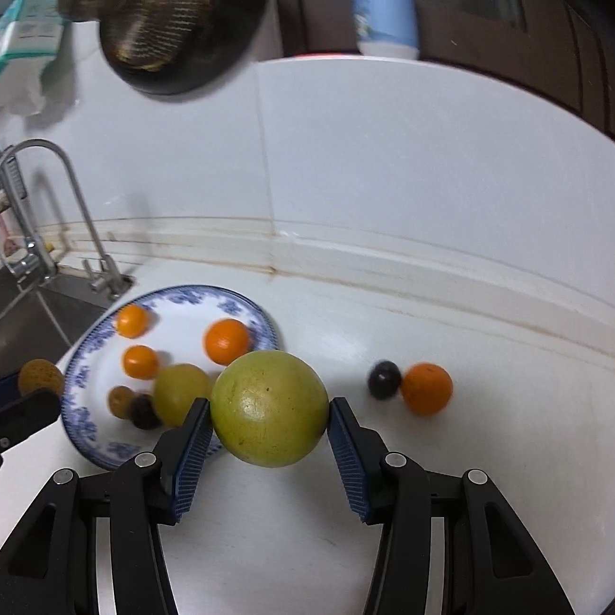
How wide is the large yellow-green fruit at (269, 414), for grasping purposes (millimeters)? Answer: 47 mm
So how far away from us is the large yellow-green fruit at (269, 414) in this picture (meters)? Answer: 0.100 m
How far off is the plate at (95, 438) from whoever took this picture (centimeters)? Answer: 19.7 cm
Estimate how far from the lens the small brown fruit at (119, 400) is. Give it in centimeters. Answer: 20.6 cm
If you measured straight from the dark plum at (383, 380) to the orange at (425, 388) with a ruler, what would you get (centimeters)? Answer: 3.3 cm
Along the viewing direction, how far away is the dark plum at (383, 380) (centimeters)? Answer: 20.3 cm
